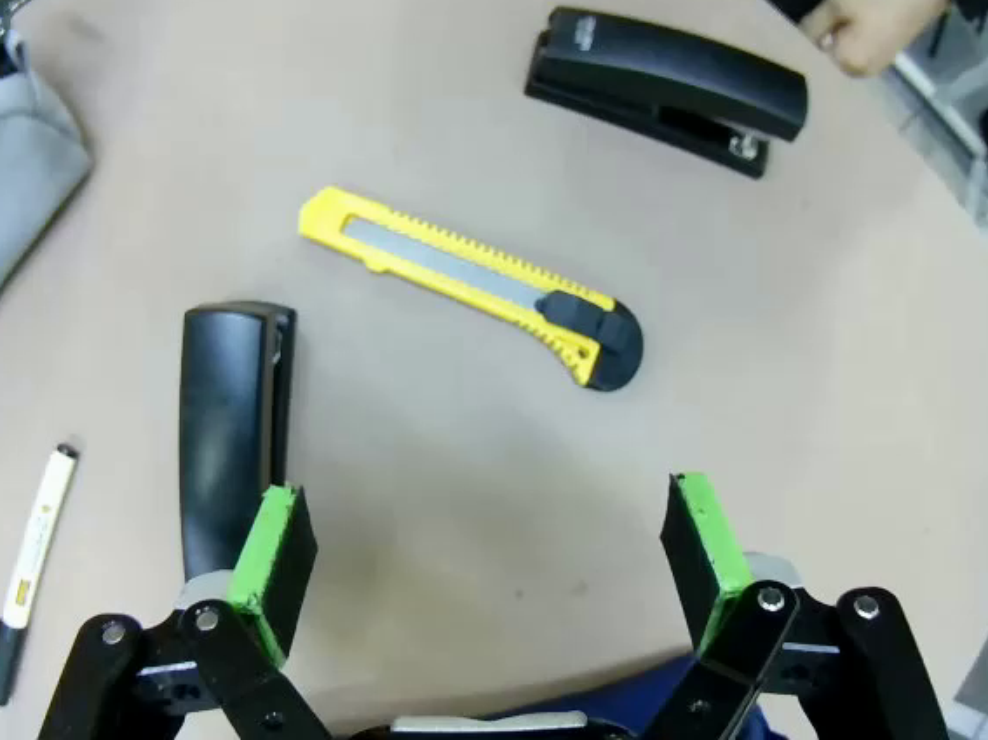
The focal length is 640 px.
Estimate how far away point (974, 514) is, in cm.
27.0
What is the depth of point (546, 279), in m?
0.25
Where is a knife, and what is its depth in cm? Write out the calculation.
Position in the image: (474, 284)
Edge pixels: (318, 191), (639, 364)
Size in pixels = √((639 − 318)² + (364 − 191)²) = 365 px
True size ≈ 14.4 cm
Distance = focal length × true size ÷ size in pixels = 640 × 14.4 ÷ 365 = 25.2 cm
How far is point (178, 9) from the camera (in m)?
0.25
